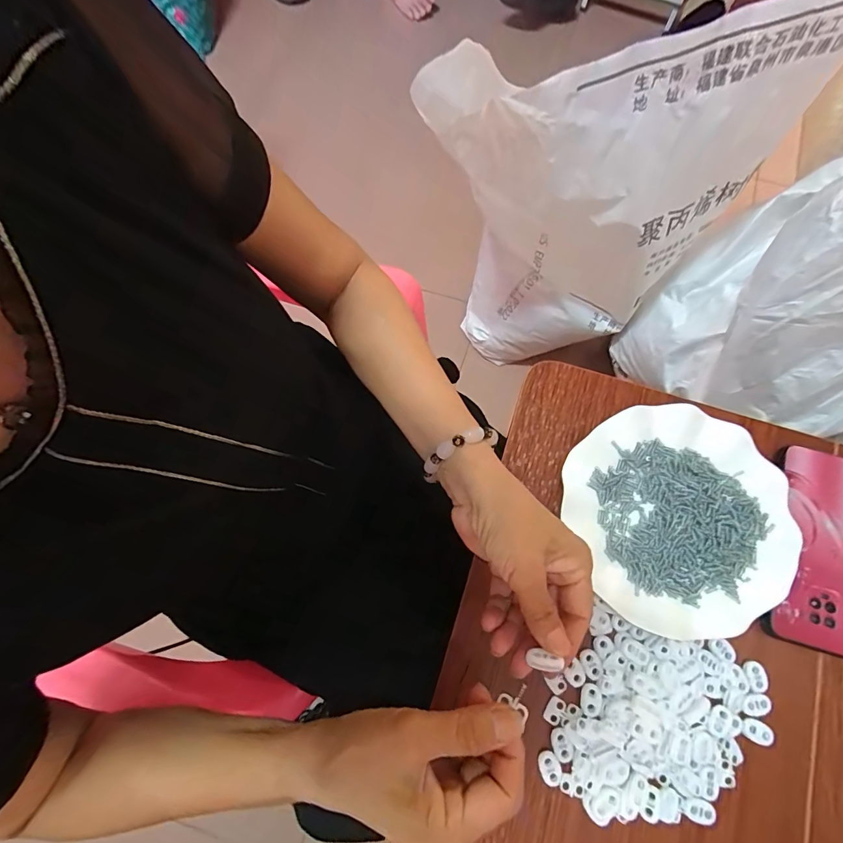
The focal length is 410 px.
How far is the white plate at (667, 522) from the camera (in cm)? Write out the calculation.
Edge pixels: (564, 522), (796, 522)
Physical span ≈ 19.4 cm
Span in pixels = 796 - 564 = 232 px
Depth = focal length * physical span / span in pixels = 410 * 19.4 / 232 = 34.3 cm
